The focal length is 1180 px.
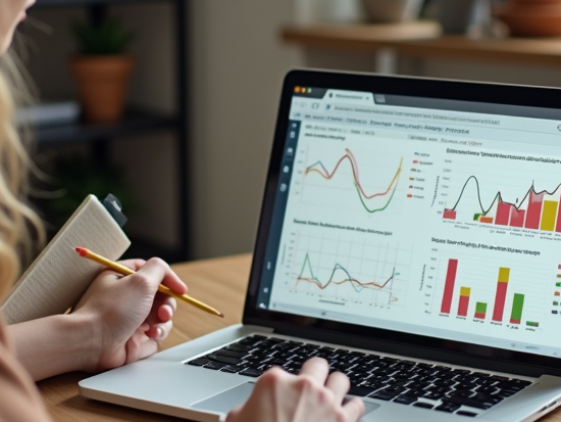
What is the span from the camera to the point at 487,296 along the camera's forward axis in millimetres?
1084

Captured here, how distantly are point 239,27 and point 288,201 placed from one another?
177 cm

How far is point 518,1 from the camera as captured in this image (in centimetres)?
231

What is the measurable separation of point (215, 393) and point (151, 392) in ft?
0.19

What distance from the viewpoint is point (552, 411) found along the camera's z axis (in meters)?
1.02

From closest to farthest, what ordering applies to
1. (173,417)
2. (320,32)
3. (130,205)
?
(173,417), (320,32), (130,205)

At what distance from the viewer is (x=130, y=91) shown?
3321 mm

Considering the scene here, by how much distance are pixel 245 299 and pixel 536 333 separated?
0.31 metres

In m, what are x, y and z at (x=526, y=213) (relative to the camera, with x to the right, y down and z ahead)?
(0.22, 0.00, 1.08)

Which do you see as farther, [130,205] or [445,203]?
[130,205]

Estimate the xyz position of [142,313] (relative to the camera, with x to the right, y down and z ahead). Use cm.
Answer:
(-13, 10, 114)

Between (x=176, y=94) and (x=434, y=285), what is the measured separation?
2.07 m

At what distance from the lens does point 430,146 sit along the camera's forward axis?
113 cm

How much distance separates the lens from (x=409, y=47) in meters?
2.41

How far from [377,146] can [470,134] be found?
0.09 meters

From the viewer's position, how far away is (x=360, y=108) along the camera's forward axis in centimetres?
118

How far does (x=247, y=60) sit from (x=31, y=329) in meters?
1.88

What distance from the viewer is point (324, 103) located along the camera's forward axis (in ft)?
3.92

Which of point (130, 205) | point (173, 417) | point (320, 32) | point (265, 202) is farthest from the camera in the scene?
point (130, 205)

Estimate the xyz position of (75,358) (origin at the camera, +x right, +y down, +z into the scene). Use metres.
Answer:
(-0.19, 0.14, 1.10)

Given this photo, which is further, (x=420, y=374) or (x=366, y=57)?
(x=366, y=57)

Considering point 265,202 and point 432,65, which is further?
point 432,65

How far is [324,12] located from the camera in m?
2.78
